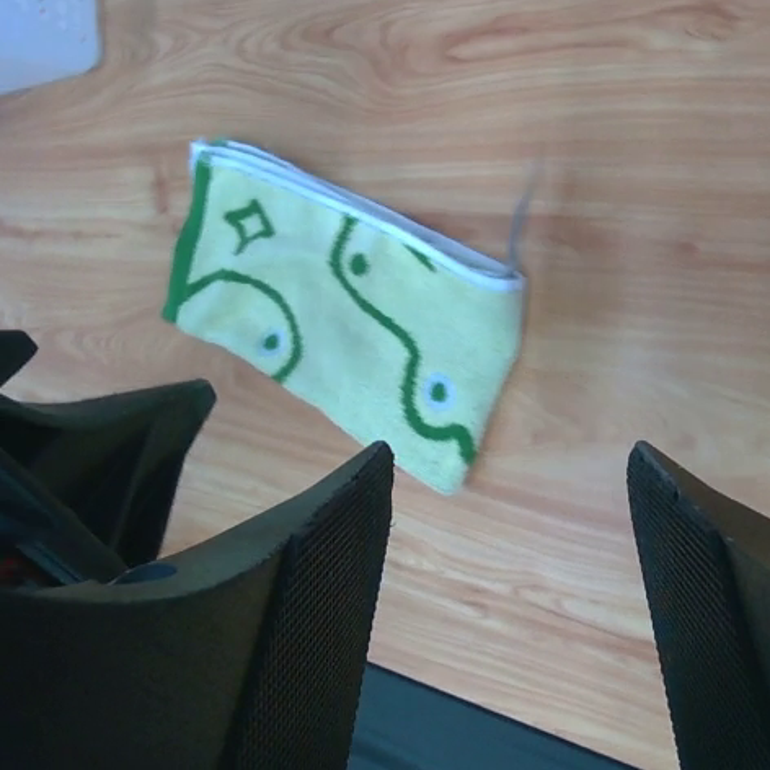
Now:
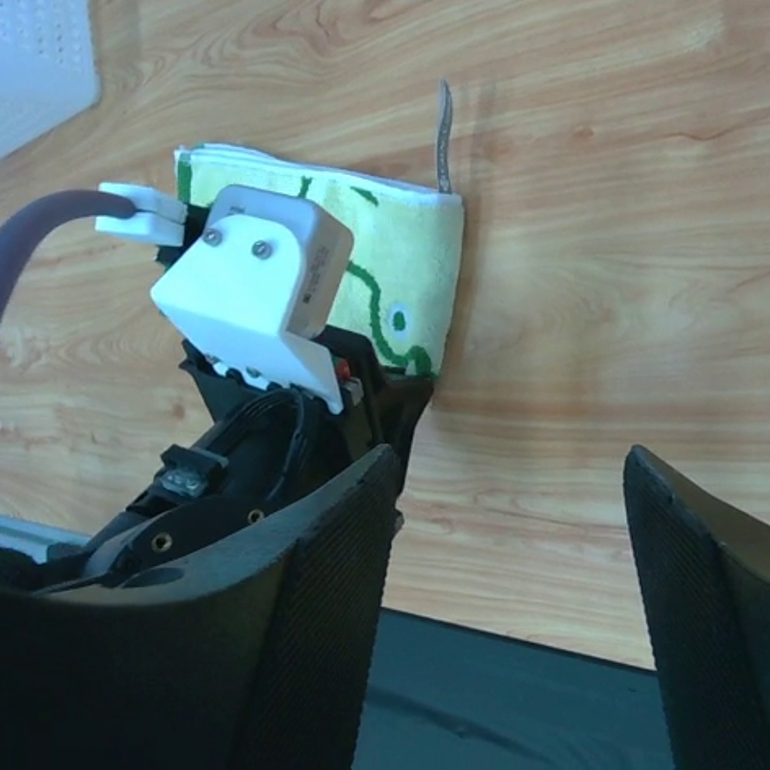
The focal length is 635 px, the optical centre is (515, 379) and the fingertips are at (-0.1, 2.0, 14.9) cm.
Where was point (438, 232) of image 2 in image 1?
[501, 312]
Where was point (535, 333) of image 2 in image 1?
[602, 440]
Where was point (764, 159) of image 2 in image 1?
out of view
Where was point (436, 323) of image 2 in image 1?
[482, 404]
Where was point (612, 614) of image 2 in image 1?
[648, 727]
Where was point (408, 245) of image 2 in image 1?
[463, 318]
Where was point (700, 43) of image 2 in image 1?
out of view
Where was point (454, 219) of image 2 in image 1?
[524, 305]
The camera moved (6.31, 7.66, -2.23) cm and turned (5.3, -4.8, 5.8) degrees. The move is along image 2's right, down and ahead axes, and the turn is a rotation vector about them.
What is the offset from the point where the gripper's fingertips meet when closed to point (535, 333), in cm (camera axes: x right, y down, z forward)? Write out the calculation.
Same point in image 1: (602, 440)
Lens distortion: small
Corrected for the turn = (602, 440) rotated by (-5.3, 4.8, -5.8) degrees = (667, 489)
Disparity in y = 489 - 333 = 156 px
Pixels from centre = 489 - 379 = 110 px
Depth = (focal length × move down - pixels from centre × move ahead) / disparity = (635 × 7.66 - 110 × (-2.23)) / 156 = (4864.1 - (-245.3)) / 156 = 5109.4 / 156 = 32.8 cm
Right of the camera = (x - centre x) × depth / focal length = (535 - 515) × 32.8 / 635 = 1.0 cm
Down from the camera = (y - centre y) × depth / focal length = (333 - 379) × 32.8 / 635 = -2.4 cm
From the fingertips = (right, down, depth) - fingertips = (1.0, -2.4, 32.8) - (-0.1, 2.0, 14.9) = (1.1, -4.4, 17.9) cm
Would the fingertips close on that exact spot? no
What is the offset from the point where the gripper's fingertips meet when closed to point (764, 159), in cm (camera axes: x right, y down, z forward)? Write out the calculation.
Same point in image 1: out of view, so can't triangulate
Estimated depth ≈ 26.6 cm
Right of the camera ≈ 10.6 cm
Down from the camera ≈ -9.3 cm
From the fingertips = (right, down, depth) - fingertips = (10.6, -9.3, 26.6) - (-0.1, 2.0, 14.9) = (10.7, -11.3, 11.7) cm
Would the fingertips close on that exact spot? no
